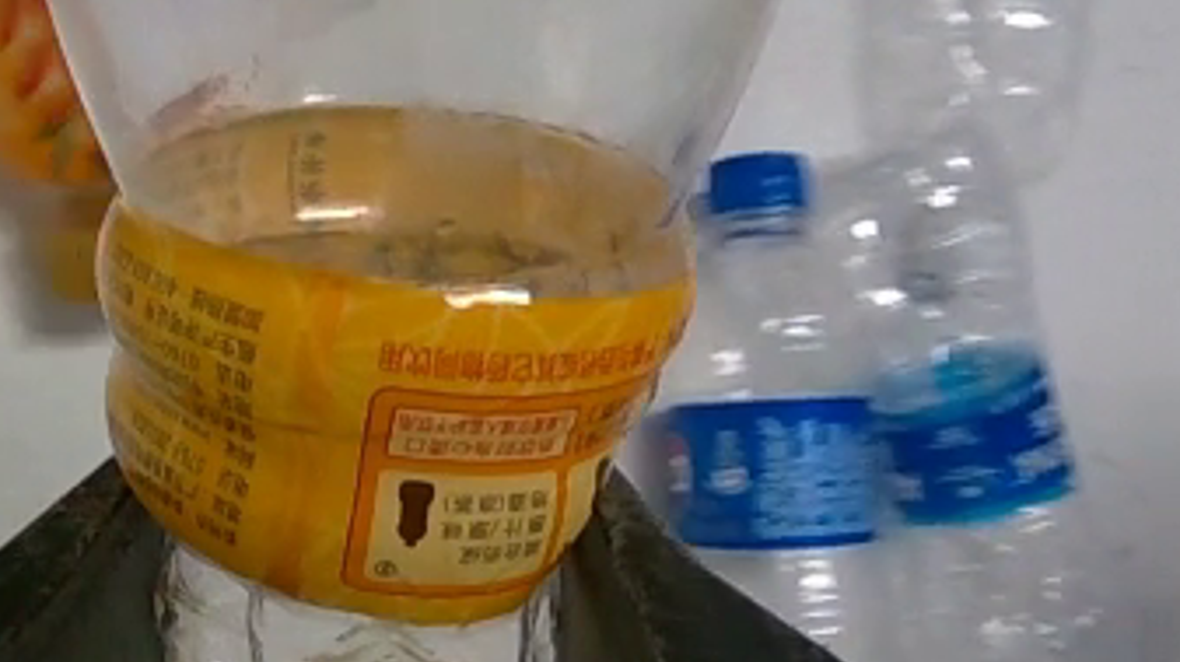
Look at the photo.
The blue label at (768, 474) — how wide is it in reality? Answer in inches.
2 in.

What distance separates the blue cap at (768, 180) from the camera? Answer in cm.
40 cm.

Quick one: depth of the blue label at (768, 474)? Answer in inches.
15 in.

